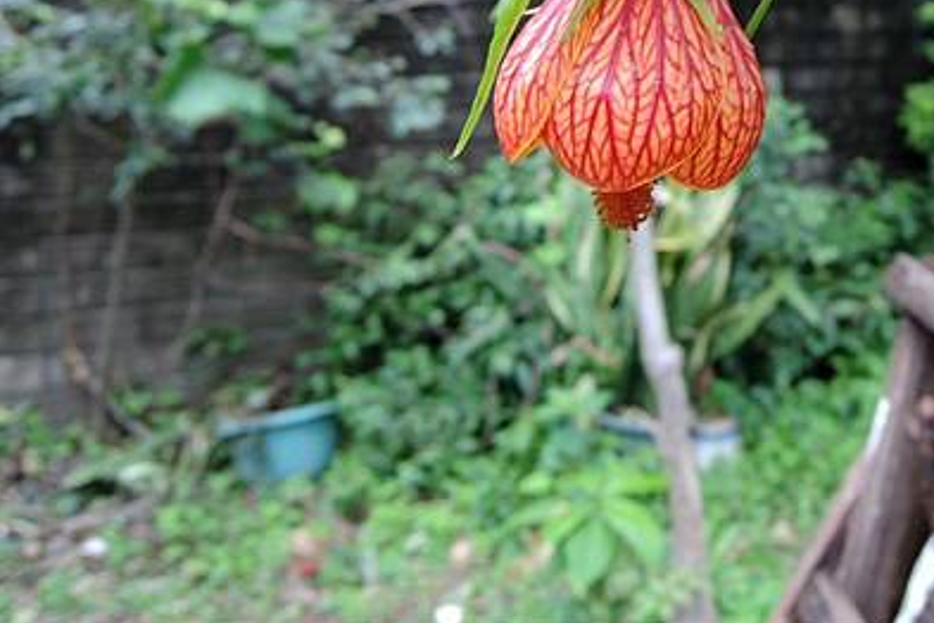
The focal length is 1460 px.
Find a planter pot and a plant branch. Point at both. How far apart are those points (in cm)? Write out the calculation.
Planter pot: at (699, 433), depth: about 308.4 cm
Plant branch: at (673, 429), depth: about 229.3 cm
Gap in the image plane: about 17.5 cm
Depth gap = 308.4 - 229.3 = 79.1 cm
Total distance = sqrt(gap in the image plane^2 + depth gap^2) = sqrt(17.5^2 + 79.1^2) = 81.0 cm
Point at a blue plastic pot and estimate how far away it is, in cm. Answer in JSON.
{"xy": [284, 443], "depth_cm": 301.3}
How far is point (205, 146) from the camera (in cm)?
312.3
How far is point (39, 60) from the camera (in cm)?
276.8
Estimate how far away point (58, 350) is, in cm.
301.1
